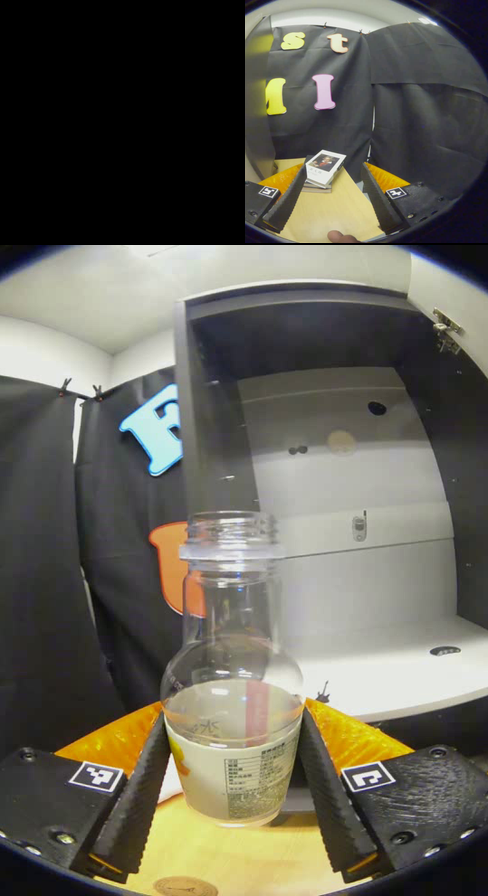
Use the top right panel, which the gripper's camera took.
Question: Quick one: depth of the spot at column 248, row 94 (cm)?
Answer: Relative to the camera, the spot at column 248, row 94 sits at a depth of 15.0 cm.

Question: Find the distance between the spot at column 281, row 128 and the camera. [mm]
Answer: The distance from the camera to the spot at column 281, row 128 is 488 mm.

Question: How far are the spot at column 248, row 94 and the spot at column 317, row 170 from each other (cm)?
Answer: The distance of the spot at column 248, row 94 from the spot at column 317, row 170 is about 37.4 cm.

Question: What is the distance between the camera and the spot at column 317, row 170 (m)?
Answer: The camera is separated from the spot at column 317, row 170 by 0.328 m.

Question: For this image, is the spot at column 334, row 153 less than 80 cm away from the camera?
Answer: Yes.

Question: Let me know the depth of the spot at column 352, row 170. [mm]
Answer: Along the camera's viewing axis, the spot at column 352, row 170 is 867 mm out.

